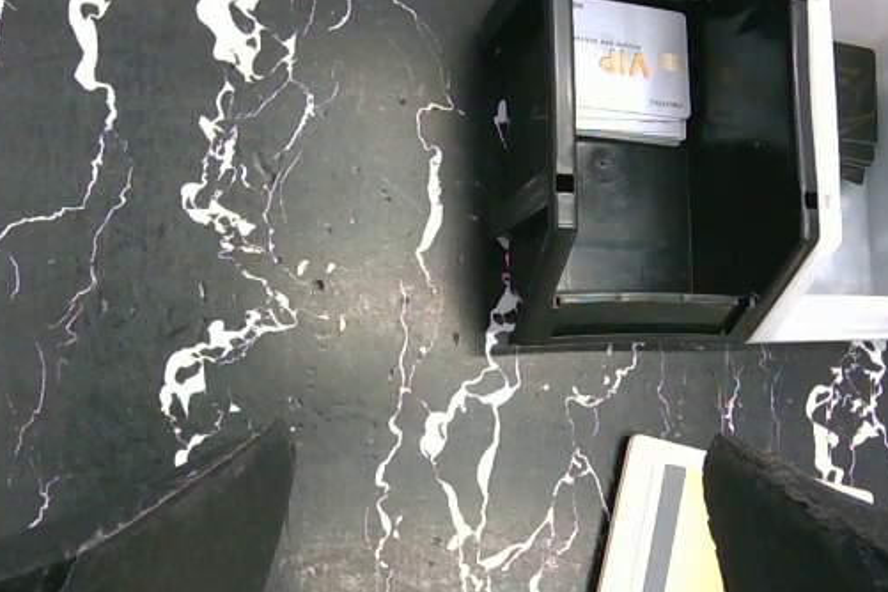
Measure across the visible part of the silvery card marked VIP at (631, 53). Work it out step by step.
True size ~ 6.6 cm
Opposite edges: (631, 2), (631, 139)
Size in the image = 139 - 2 = 137 px
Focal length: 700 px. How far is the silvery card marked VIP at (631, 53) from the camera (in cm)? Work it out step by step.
Depth = focal length * true size / size in the image = 700 * 6.6 / 137 = 33.7 cm
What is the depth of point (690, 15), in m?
0.346
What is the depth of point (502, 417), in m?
0.321
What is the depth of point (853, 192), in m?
0.390
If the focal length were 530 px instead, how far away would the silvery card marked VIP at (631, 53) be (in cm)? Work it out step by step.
Depth = focal length * true size / size in the image = 530 * 6.6 / 137 = 25.5 cm
